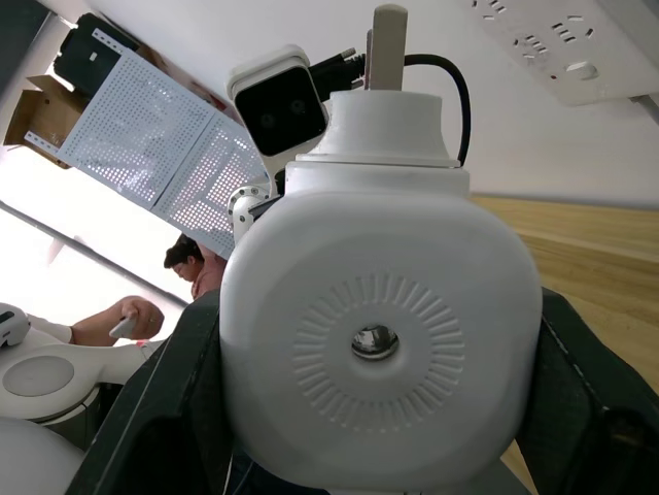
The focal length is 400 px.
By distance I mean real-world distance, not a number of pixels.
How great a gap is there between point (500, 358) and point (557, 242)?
1.554 ft

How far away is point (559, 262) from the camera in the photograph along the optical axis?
457mm

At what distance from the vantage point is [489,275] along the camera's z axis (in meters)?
0.068

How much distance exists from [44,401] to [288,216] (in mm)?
303

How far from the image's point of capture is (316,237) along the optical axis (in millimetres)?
67

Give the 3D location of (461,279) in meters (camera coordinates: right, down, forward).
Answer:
(0.022, 0.005, 0.068)

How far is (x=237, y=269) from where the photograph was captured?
0.069 meters

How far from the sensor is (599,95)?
26.1cm

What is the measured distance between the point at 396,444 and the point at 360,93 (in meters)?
0.065

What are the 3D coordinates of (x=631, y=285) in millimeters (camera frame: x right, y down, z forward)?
(280, 33, 373)

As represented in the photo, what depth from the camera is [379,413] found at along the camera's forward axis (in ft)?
0.240

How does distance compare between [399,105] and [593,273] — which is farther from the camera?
[593,273]

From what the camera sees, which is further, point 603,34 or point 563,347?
point 603,34

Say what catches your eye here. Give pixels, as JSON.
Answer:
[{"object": "person", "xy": [191, 270]}, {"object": "heater", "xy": [381, 340]}]

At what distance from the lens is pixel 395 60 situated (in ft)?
0.267

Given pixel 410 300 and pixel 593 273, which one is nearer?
pixel 410 300

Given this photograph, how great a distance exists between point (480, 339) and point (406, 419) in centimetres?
2.0

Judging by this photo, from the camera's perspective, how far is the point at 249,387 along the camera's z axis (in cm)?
7.1
